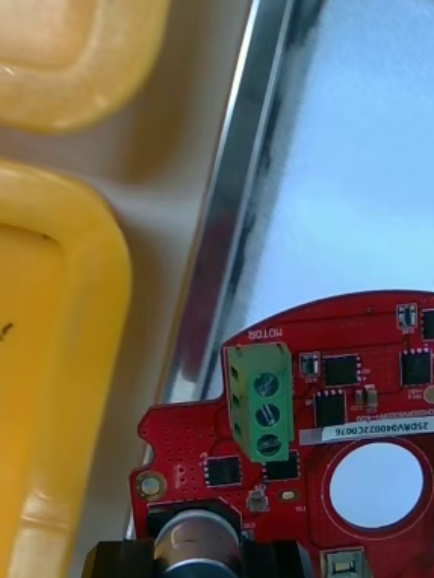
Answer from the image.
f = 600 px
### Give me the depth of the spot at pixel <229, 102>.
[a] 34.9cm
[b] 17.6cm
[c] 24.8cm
b

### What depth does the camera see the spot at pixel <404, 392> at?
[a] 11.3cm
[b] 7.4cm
a

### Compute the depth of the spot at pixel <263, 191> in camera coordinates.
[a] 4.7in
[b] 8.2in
b

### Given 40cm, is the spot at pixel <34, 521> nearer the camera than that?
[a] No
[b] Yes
b

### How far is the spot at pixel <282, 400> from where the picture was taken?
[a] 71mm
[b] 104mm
b

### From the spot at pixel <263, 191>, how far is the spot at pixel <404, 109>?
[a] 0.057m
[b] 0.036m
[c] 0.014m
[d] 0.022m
a

